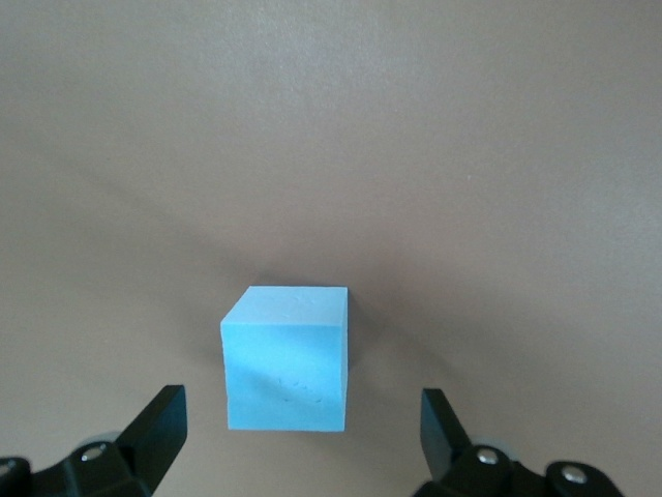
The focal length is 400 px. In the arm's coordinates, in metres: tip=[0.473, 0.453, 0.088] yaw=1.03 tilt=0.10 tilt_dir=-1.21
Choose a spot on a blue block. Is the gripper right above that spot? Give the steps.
Blue block: at (287, 360)
Going straight down, the gripper lands at: (314, 360)
Offset right in the picture ≈ -0.014 m
Offset up in the picture ≈ 0.000 m
Picture right, in the arm's axes = (cos(yaw), sin(yaw)) = (cos(1.03), sin(1.03)) = (0.515, 0.857)
Picture up, in the arm's axes = (-sin(yaw), cos(yaw)) = (-0.857, 0.515)
Move = offset right × picture right + offset up × picture up = -0.014 × (0.515, 0.857) + 0.000 × (-0.857, 0.515) = (-0.007, -0.012) m
Target = tip + move = (0.473, 0.453) + (-0.007, -0.012) = (0.466, 0.441) m
Distance to move = √((-0.007)² + (-0.012)²) = 0.014 m
Lined up (within 0.02 m)? 0.014 < 0.02, so yes
